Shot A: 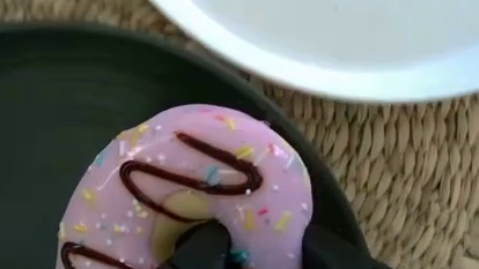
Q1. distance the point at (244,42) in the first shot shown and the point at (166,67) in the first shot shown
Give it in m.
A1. 0.026 meters.

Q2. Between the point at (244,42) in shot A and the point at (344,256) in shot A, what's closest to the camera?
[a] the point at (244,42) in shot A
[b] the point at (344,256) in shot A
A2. b

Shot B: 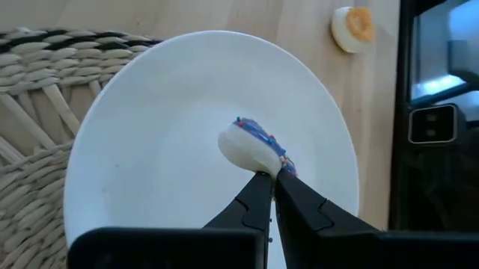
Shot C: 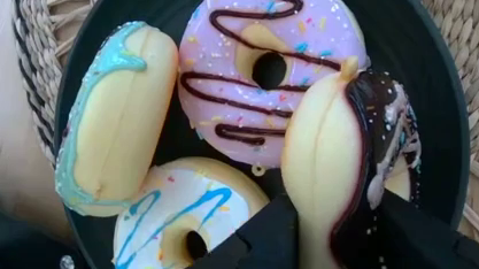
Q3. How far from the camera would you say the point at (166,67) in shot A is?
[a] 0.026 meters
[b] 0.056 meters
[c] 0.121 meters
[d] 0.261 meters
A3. c

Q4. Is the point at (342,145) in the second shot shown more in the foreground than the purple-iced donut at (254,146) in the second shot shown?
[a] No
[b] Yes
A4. a

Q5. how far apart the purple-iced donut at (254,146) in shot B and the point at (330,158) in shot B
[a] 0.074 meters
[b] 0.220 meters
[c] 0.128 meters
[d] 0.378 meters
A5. c

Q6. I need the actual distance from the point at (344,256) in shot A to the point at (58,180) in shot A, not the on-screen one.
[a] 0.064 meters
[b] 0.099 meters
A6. b

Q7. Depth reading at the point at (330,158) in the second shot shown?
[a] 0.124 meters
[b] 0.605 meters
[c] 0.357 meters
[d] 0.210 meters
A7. d

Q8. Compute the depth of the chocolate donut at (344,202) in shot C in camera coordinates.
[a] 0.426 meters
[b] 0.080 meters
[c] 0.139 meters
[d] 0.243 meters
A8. b

